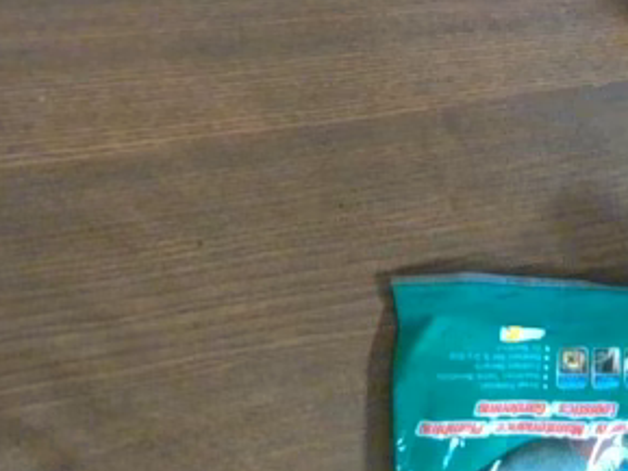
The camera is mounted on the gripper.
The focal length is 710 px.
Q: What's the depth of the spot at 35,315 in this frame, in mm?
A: Seen from the camera, the spot at 35,315 lies at a depth of 333 mm.
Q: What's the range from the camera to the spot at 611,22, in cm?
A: From where the picture was taken, the spot at 611,22 is about 36.6 cm away.
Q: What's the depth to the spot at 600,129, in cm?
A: Along the camera's viewing axis, the spot at 600,129 is 35.9 cm out.
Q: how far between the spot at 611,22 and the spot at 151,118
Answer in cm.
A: The distance from the spot at 611,22 to the spot at 151,118 is 24.3 cm.
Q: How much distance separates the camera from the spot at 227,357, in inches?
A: The range from the camera to the spot at 227,357 is 13.2 in.
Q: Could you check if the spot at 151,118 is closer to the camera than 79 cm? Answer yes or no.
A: yes
